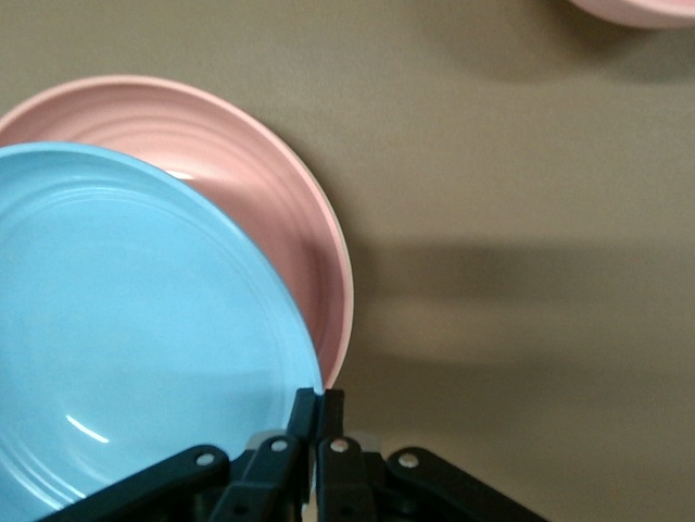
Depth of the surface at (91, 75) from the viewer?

21.8 centimetres

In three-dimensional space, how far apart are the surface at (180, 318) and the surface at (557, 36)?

20.9 centimetres

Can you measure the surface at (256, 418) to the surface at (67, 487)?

9.6 centimetres

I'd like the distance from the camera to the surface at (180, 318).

16.5 centimetres

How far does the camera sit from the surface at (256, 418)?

17.1 centimetres

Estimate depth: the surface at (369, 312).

22.7 centimetres

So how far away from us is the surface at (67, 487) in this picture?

18.6 centimetres

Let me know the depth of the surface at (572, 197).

20.8 centimetres

